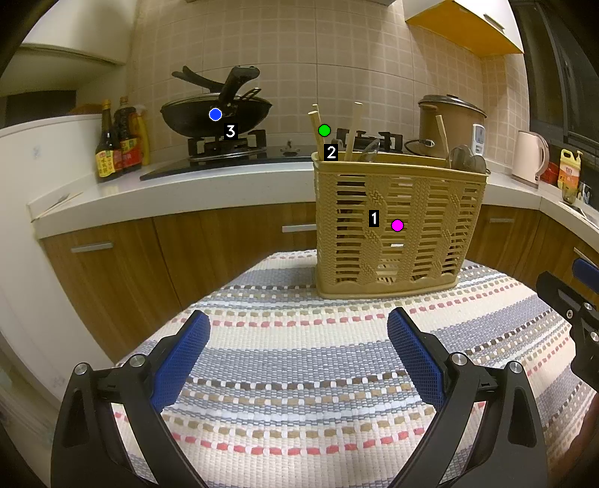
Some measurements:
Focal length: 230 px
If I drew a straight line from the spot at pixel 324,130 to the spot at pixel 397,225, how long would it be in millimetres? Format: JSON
{"estimate_mm": 765}

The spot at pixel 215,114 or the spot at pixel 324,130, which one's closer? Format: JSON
{"estimate": "spot at pixel 215,114"}

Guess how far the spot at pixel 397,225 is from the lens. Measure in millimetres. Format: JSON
{"estimate_mm": 197}

